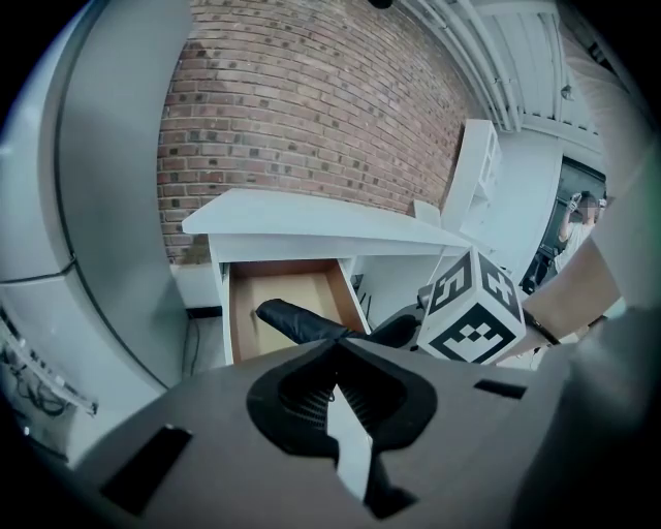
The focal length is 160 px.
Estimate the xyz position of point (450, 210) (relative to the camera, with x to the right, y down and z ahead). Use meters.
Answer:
(1.195, -0.528, 1.314)

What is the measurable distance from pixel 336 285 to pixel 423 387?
40.9cm

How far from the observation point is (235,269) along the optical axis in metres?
0.369

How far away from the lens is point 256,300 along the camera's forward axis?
0.379 metres

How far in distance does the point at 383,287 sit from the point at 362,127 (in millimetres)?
990

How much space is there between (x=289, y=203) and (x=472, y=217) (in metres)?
1.732

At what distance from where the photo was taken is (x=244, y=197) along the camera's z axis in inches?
16.31

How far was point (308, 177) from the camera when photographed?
0.759 metres

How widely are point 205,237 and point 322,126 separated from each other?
0.821m

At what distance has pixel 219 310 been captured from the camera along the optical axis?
81.9cm

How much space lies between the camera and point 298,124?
59.7cm

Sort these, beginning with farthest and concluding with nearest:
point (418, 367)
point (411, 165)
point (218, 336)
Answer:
point (411, 165) → point (218, 336) → point (418, 367)

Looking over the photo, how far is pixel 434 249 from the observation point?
0.516 metres

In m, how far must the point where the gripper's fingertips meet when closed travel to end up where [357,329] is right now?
0.279

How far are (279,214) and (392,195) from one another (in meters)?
1.049

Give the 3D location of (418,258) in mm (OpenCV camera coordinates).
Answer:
(454, -19, 761)

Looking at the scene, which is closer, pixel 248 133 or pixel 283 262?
pixel 283 262

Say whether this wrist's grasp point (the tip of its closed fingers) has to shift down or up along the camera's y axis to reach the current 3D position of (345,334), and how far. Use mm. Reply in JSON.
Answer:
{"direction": "down", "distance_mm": 61}

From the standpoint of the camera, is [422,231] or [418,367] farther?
[422,231]

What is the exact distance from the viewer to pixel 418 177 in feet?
3.642

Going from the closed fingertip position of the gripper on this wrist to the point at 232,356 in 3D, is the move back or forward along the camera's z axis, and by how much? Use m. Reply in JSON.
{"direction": "forward", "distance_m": 0.103}

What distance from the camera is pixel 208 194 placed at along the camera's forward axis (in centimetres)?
57.4

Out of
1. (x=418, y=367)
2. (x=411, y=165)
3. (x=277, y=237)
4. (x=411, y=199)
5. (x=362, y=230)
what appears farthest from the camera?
(x=411, y=199)

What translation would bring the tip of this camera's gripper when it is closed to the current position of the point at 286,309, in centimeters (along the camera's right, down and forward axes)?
(-10.2, 4.3, 19.6)

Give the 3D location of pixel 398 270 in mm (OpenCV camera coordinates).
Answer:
(386, 46, 878)

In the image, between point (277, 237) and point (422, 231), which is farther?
point (422, 231)

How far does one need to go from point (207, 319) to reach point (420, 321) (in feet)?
3.600
